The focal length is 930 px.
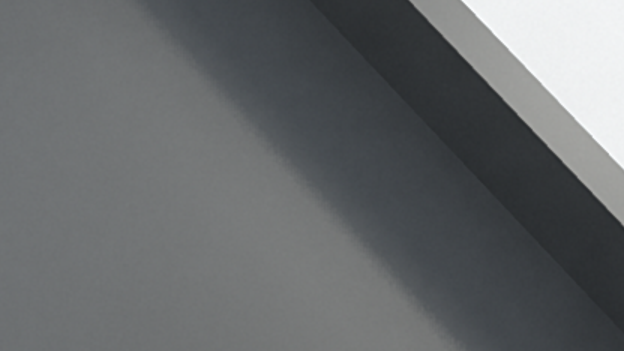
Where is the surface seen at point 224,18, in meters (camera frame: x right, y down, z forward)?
(-0.019, -0.033, 0.198)

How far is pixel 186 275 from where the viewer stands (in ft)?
0.61

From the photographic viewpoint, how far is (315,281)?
0.618ft

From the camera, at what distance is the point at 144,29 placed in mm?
195

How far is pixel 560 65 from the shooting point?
0.21 m

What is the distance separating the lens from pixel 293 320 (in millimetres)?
186

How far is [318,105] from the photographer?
0.646ft

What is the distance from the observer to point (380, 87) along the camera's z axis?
200 mm

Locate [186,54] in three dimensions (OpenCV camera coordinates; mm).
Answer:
(-26, -25, 195)

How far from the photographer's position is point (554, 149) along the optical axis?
0.17m

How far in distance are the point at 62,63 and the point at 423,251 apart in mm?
84

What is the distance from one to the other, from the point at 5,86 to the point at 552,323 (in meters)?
0.12
